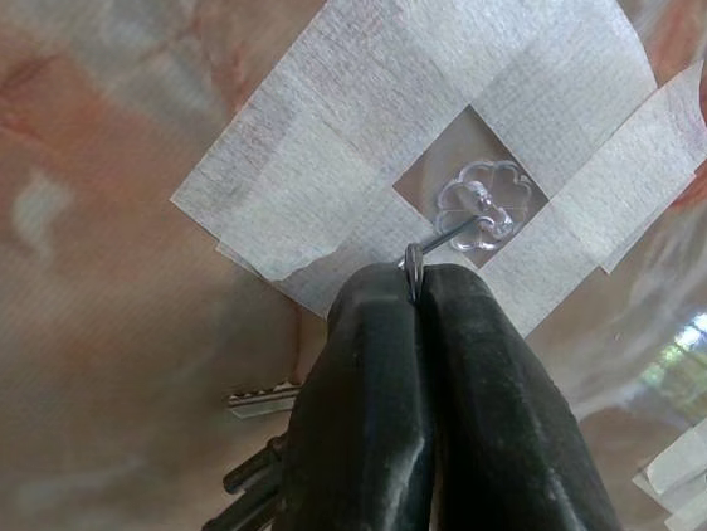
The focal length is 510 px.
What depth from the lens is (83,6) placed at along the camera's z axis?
7.2 cm

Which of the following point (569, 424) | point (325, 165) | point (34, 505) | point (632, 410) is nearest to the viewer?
point (569, 424)

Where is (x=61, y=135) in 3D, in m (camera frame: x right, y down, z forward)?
(-0.046, -0.020, 0.080)

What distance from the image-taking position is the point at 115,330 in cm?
9.9

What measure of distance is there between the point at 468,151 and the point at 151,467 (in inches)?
3.98

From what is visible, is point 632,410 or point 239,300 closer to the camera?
point 239,300

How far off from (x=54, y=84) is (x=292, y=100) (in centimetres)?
3.6

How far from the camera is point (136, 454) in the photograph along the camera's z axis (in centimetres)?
11.7

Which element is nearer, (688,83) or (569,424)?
(569,424)

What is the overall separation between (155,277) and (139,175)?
0.020 m

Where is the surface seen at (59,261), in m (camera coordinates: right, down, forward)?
(-0.051, -0.001, 0.089)

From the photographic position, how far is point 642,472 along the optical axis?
20.7cm

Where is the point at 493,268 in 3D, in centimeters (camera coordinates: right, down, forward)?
(3.3, 0.1, 12.0)

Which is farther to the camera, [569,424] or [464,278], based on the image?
[464,278]

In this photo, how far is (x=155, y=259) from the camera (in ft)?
0.309

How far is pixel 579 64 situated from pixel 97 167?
91 mm

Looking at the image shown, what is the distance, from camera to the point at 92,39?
0.074m

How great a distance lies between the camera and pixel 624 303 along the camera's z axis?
14.4cm

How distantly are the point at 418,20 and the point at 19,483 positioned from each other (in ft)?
0.409

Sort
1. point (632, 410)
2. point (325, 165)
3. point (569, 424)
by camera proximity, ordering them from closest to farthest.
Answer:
point (569, 424) < point (325, 165) < point (632, 410)

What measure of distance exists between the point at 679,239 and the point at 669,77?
49 millimetres

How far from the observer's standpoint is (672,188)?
4.91 inches

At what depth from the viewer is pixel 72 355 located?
9.9cm
